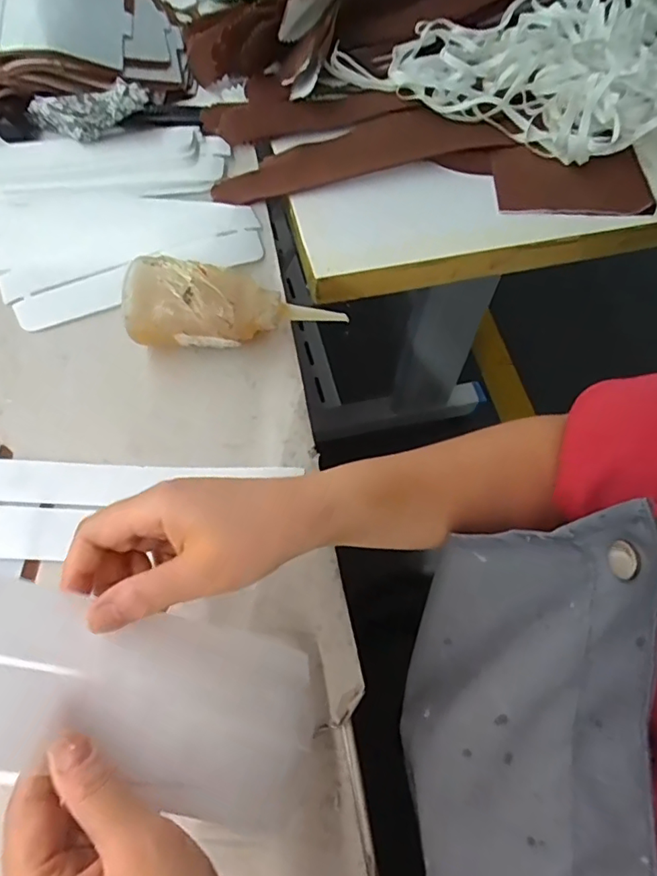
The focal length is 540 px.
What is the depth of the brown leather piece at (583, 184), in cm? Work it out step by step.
Edges: (493, 180), (648, 183)
Real size ≈ 14.6 cm
Size in pixels = √((648 - 493)² + (183 - 180)²) = 155 px
Distance from the camera = focal length × real size / size in pixels = 540 × 14.6 / 155 = 50.9 cm
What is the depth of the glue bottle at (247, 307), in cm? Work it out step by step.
Edges: (123, 315), (347, 315)
Real size ≈ 16.9 cm
Size in pixels = 347 - 123 = 224 px
Distance from the camera = focal length × real size / size in pixels = 540 × 16.9 / 224 = 40.7 cm
